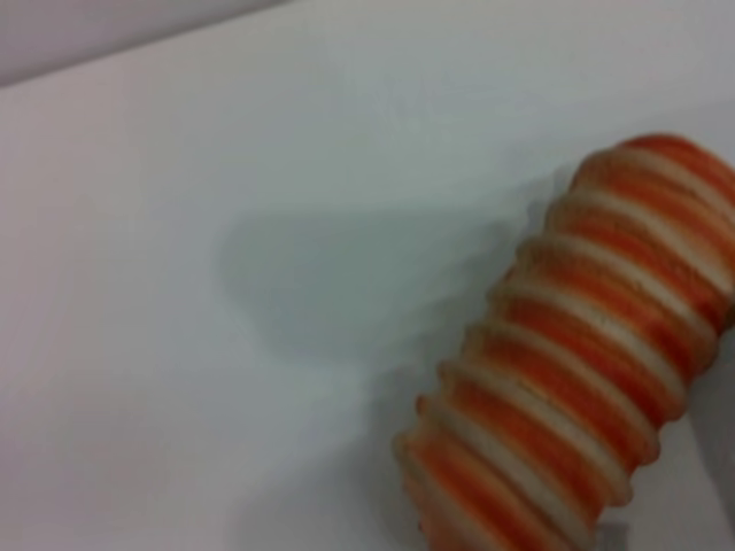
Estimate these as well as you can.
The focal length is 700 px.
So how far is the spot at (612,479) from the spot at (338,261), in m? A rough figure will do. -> 0.11
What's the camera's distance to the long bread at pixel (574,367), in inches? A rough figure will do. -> 7
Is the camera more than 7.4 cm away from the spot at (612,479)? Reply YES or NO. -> YES
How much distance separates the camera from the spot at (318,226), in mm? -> 244
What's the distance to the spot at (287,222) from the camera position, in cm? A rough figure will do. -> 24
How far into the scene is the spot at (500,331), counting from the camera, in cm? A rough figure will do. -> 18
